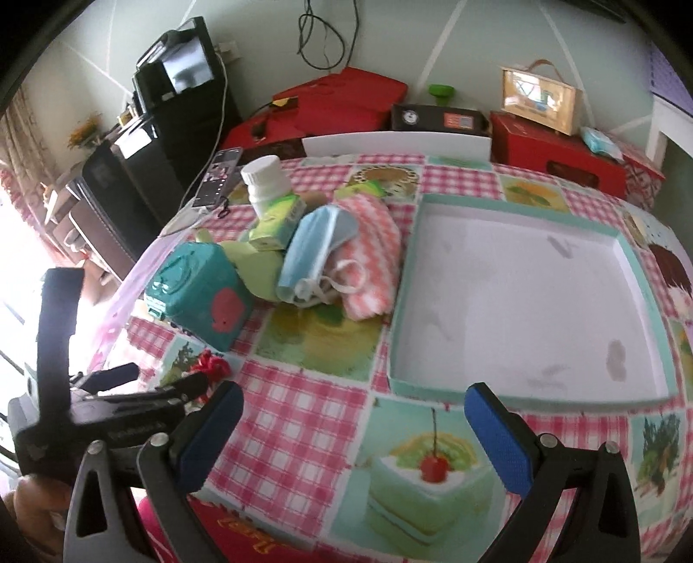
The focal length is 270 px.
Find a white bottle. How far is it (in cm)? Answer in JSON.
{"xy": [264, 182], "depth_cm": 28.3}
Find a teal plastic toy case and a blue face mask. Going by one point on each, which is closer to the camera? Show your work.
Teal plastic toy case: at (199, 290), depth: about 19.4 cm
Blue face mask: at (311, 250), depth: about 23.0 cm
Depths: 19.4 < 23.0
Answer: teal plastic toy case
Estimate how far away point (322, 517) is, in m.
0.141
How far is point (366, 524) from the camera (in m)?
0.134
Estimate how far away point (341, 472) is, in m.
0.163
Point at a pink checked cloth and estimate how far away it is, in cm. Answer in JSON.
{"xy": [373, 268], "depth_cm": 21.5}
